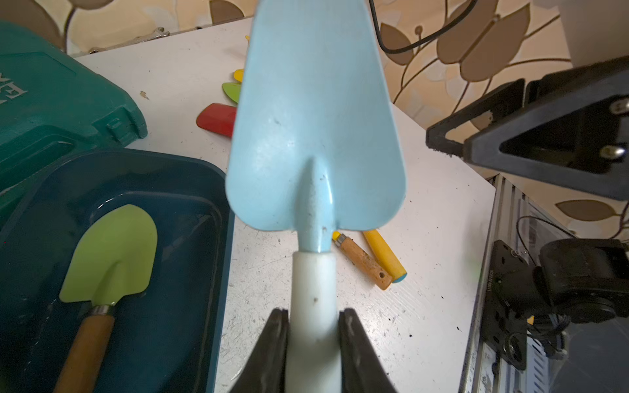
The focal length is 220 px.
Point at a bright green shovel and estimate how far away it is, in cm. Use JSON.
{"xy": [110, 268], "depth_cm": 22.2}
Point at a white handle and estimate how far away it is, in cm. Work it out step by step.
Pixel: (313, 351)
Opposite edges: (290, 322), (337, 322)
Apparent size = 337 - 290 = 47 px
Actual size ~ 1.7 cm
Distance from the camera = focal length * actual size / apparent size = 220 * 1.7 / 47 = 8.0 cm
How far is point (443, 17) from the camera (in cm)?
47.7
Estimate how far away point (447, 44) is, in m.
0.50
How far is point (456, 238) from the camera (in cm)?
41.3
